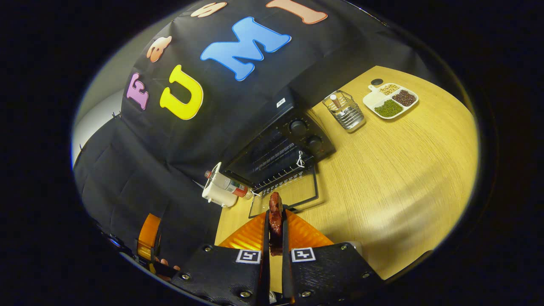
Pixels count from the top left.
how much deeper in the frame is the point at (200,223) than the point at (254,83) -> ~20.3 inches
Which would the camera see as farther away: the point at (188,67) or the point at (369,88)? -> The point at (188,67)
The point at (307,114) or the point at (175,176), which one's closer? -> The point at (307,114)
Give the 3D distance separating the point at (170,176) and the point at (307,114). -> ~41.4 inches
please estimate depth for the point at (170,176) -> ~32.2 inches
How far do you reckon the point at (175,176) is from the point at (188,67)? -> ~33.0 inches
